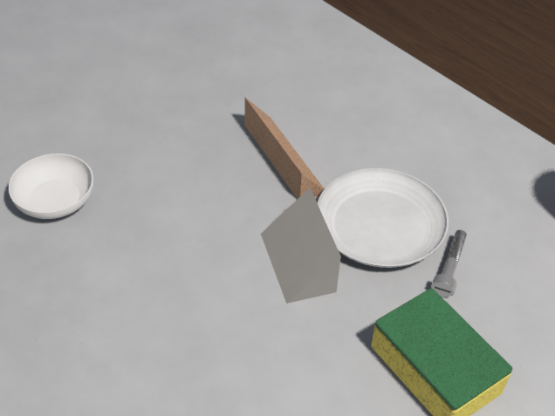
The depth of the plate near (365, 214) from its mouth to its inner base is 1.5 cm.
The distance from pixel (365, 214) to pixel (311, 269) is 11.5 cm.
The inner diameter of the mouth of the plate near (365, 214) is 13.1 cm.
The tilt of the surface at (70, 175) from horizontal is 32°.
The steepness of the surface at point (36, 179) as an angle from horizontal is 34°.
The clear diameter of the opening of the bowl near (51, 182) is 8.3 cm.
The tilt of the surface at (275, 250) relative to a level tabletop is 47°.
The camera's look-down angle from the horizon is 47°.
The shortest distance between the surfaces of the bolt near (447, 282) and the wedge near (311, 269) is 9.0 cm.
